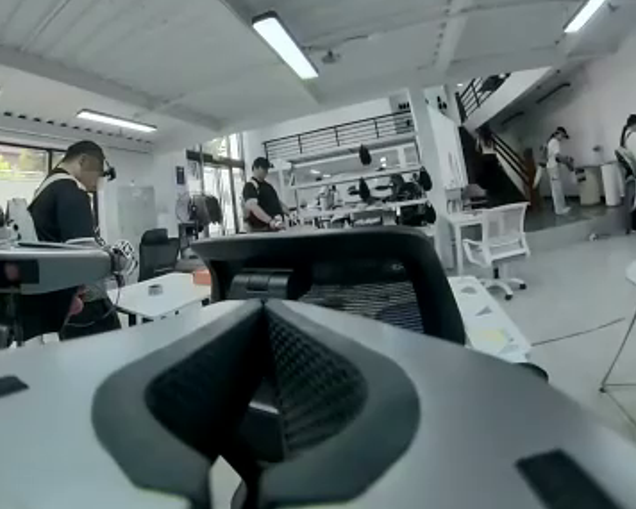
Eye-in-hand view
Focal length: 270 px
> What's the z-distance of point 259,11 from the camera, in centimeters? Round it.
approximately 164 cm
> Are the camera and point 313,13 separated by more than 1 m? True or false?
true
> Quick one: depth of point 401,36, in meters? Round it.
approximately 2.40 m
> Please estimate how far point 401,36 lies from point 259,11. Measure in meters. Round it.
approximately 1.73 m
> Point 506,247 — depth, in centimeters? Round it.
approximately 246 cm
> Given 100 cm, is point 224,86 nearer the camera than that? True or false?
false
